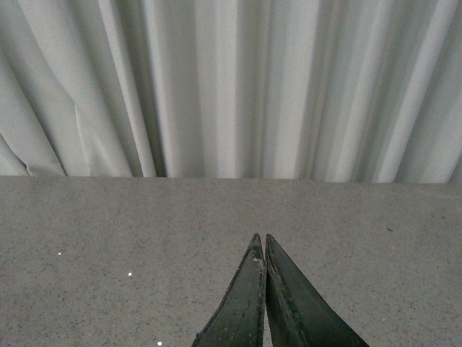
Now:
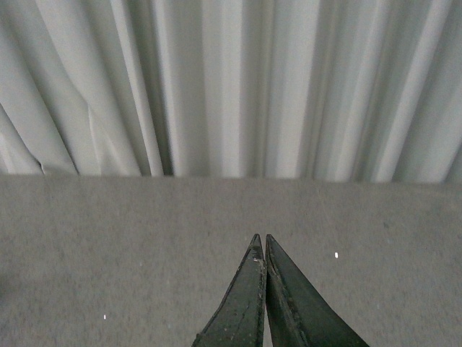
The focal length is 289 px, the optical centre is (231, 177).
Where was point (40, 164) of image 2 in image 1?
[25, 165]
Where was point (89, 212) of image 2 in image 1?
[76, 217]
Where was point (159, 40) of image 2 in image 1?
[149, 33]
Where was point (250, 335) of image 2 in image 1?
on the gripper
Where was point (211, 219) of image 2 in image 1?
[205, 223]
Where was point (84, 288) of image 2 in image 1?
[69, 302]
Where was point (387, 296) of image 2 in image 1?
[393, 308]
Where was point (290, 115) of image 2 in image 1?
[288, 113]
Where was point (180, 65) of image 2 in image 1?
[171, 60]
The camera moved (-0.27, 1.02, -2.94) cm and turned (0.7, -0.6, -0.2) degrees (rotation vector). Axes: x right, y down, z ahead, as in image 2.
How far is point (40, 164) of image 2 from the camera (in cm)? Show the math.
In image 1: (25, 165)
Lens distortion: small
With the camera's turn undone = (25, 165) rotated by (-0.7, 0.6, 0.2) degrees = (30, 168)
Disparity in x = 30 − 40 = -10 px
Pixels from centre = 30 − 231 = -201 px
Depth = (focal length × move right − pixels from centre × move ahead) ÷ disparity = (289 × (-0.27) − (-201) × (-2.94)) ÷ (-10) = (-78.03 − 590.94) ÷ (-10) = -668.97 ÷ (-10) = 66.9 cm
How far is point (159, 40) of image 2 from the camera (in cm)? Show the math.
In image 1: (149, 33)
Lens distortion: small
With the camera's turn undone = (149, 33) rotated by (-0.7, 0.6, 0.2) degrees = (153, 38)
Disparity in x = 153 − 159 = -6 px, too small to triangulate
Depth by eye ≈ 52.2 cm
